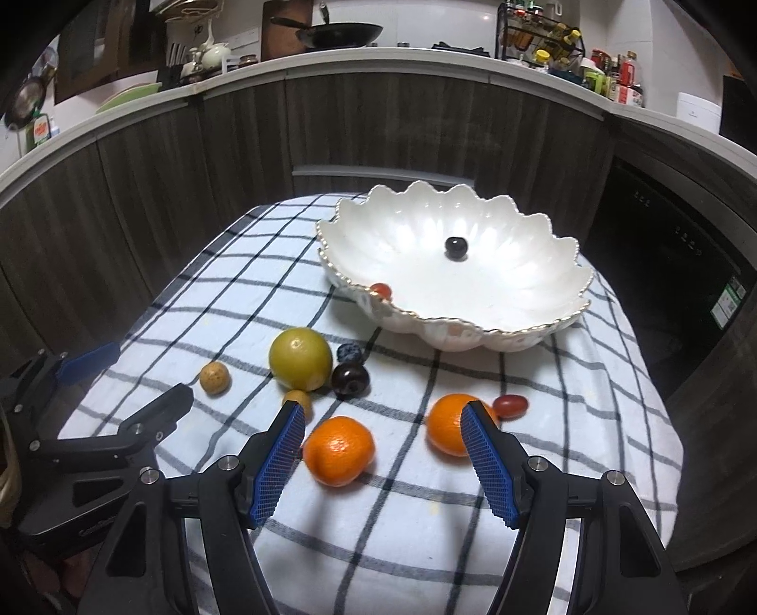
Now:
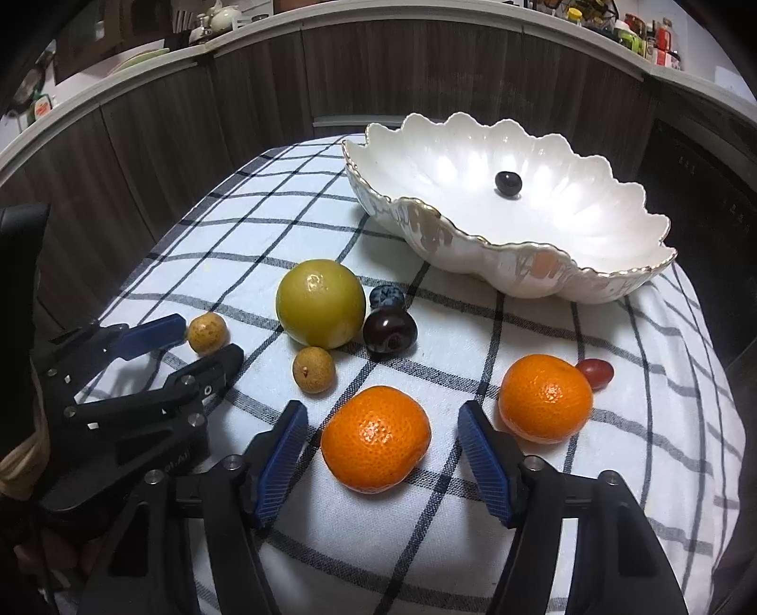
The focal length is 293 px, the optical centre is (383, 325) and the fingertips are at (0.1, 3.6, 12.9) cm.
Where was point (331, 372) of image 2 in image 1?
[309, 408]
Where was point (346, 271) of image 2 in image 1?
[318, 336]
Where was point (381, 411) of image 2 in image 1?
[341, 431]
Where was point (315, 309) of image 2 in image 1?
[297, 364]
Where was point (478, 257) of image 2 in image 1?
[411, 325]
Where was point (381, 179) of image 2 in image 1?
[348, 252]
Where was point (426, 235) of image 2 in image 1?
[375, 310]
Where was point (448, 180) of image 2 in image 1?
[406, 246]
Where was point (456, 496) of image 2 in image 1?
[397, 493]
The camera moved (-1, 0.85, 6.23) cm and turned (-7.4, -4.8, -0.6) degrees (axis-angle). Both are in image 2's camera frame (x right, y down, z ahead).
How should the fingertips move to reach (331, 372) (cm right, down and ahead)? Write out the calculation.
Same point in image 1: (309, 408)
Lens distortion: small
Without the rotation = (309, 408) rotated by (7.4, 4.8, 0.6) degrees = (336, 367)
Shift in x = 336 - 331 = 5 px, too small to triangulate
Estimated depth ≈ 13.8 cm
Right of the camera = (x - centre x) × depth / focal length = (331 - 383) × 13.8 / 293 = -2.4 cm
Down from the camera = (y - centre y) × depth / focal length = (372 - 325) × 13.8 / 293 = 2.2 cm
From the fingertips = (right, down, depth) - fingertips = (-2.4, 2.2, 13.8) - (0.1, 3.6, 12.9) = (-2.5, -1.4, 0.9) cm
Would the fingertips close on that exact spot? maybe
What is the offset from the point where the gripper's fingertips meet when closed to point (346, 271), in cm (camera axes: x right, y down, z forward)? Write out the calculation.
Same point in image 1: (318, 336)
Lens distortion: small
Without the rotation = (318, 336) rotated by (7.4, 4.8, 0.6) degrees = (343, 298)
Shift in y = 298 - 271 = 27 px
Pixels from centre = 298 - 325 = -27 px
Depth = (focal length × move down - pixels from centre × move ahead) / shift = (293 × 0.85 - (-27) × 6.23) / 27 = (249.05 - (-168.21)) / 27 = 417.26 / 27 = 15.5 cm
Right of the camera = (x - centre x) × depth / focal length = (346 - 383) × 15.5 / 293 = -2.0 cm
Down from the camera = (y - centre y) × depth / focal length = (271 - 325) × 15.5 / 293 = -2.9 cm
From the fingertips = (right, down, depth) - fingertips = (-2.0, -2.9, 15.5) - (0.1, 3.6, 12.9) = (-2.1, -6.5, 2.6) cm
Would the fingertips close on that exact spot? no
